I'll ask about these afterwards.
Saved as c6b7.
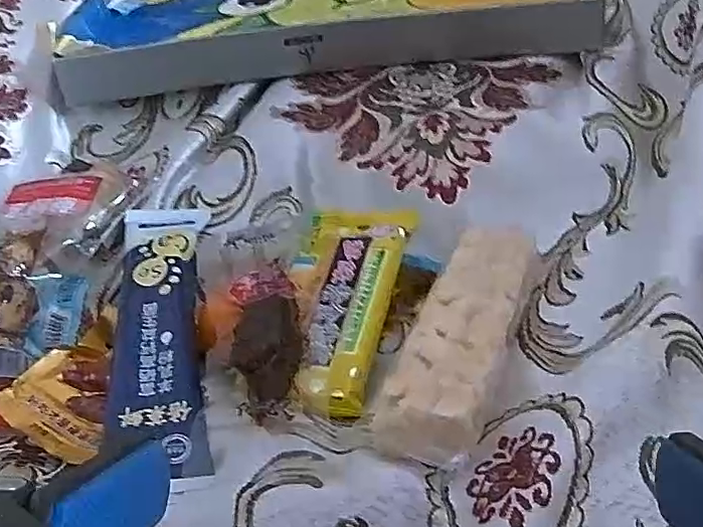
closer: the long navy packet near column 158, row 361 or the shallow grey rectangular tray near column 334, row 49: The long navy packet.
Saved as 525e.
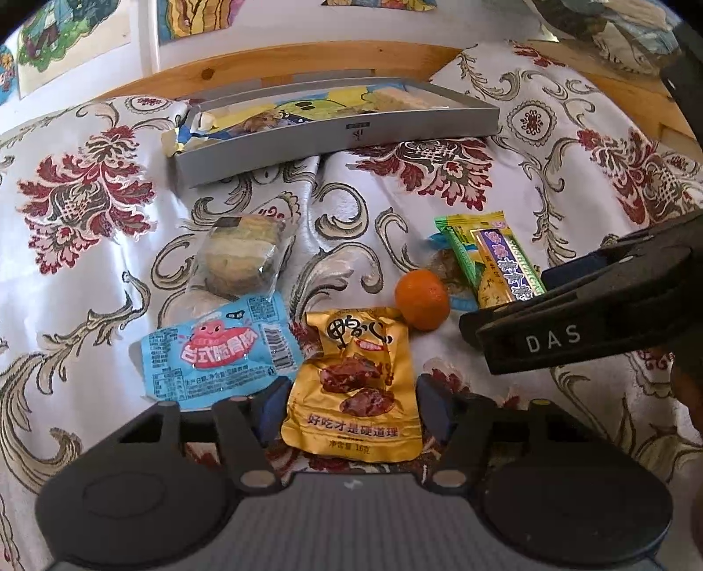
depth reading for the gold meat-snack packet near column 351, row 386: 6.1 inches.
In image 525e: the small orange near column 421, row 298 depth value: 7.3 inches.
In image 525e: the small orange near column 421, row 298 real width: 1.3 inches.
